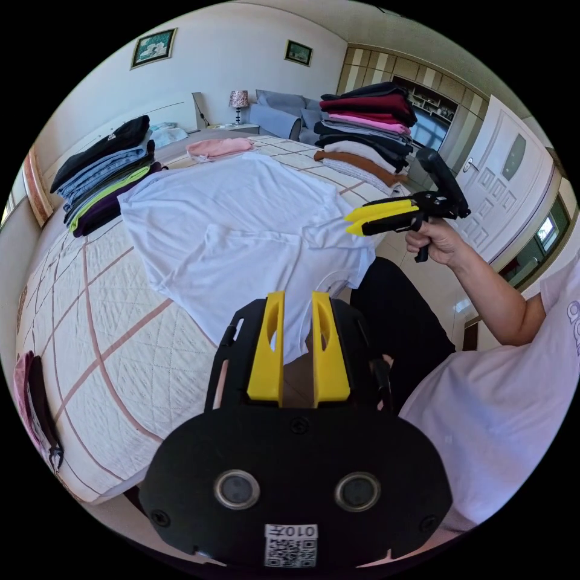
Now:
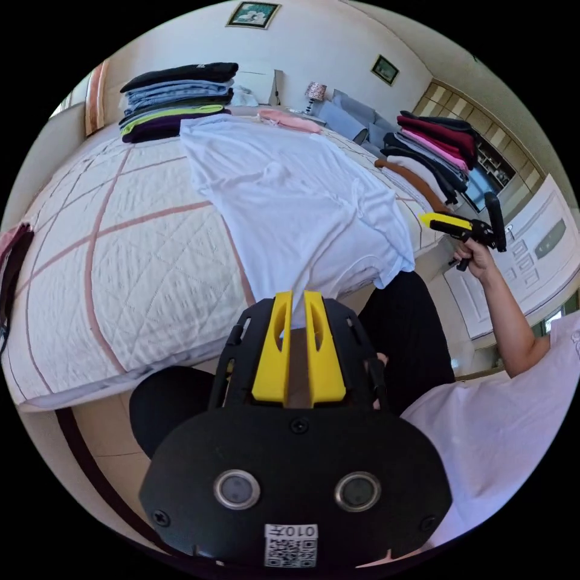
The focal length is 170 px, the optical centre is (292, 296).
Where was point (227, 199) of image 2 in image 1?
[183, 293]
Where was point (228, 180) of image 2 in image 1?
[177, 269]
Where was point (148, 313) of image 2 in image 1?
[171, 405]
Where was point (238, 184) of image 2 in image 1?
[187, 268]
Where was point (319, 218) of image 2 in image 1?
[267, 269]
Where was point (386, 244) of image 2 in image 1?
[344, 252]
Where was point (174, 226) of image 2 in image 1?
[155, 334]
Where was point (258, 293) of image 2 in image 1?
hidden
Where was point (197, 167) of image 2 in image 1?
[147, 261]
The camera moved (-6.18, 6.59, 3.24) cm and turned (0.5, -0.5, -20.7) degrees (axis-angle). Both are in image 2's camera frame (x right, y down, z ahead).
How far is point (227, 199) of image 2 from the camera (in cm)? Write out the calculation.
Match in image 1: (183, 293)
Lens distortion: too large to triangulate
Estimated depth ≈ 19.1 cm
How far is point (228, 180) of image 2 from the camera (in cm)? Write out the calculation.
Match in image 1: (177, 269)
Lens distortion: too large to triangulate
Estimated depth ≈ 20.0 cm
